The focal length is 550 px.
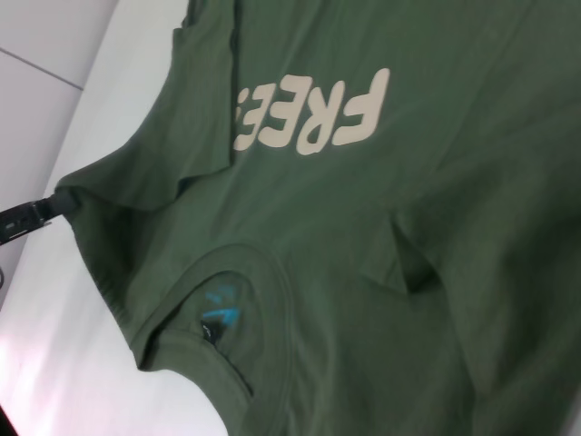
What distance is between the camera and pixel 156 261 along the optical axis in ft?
1.547

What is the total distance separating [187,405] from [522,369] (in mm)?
242

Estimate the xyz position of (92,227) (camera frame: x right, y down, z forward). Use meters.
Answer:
(-0.186, 0.006, 0.506)

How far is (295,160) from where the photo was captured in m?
0.366

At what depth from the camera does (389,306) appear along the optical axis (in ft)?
0.876

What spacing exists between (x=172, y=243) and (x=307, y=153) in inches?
6.33

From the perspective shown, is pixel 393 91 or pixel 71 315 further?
pixel 71 315

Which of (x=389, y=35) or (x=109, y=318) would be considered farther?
(x=109, y=318)

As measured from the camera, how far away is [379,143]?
0.309 m

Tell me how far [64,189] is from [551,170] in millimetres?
419

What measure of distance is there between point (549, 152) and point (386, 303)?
0.100 meters

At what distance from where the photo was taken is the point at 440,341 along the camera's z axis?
0.791 ft

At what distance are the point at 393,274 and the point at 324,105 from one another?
141 mm

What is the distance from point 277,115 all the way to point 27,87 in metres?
0.582

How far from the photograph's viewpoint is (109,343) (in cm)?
49.8

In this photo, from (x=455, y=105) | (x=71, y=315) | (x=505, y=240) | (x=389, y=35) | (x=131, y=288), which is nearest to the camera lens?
(x=505, y=240)

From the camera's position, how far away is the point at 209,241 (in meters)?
0.415

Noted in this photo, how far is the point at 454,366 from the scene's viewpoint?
233 millimetres

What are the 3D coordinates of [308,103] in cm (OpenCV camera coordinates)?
(0.9, -8.1, 37.7)

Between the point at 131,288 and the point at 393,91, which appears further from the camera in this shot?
the point at 131,288

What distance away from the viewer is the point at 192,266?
0.421 meters

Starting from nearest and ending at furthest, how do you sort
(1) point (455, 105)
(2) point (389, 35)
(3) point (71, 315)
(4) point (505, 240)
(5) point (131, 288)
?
(4) point (505, 240)
(1) point (455, 105)
(2) point (389, 35)
(5) point (131, 288)
(3) point (71, 315)

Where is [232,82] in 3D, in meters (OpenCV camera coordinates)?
(-0.053, -0.119, 0.472)
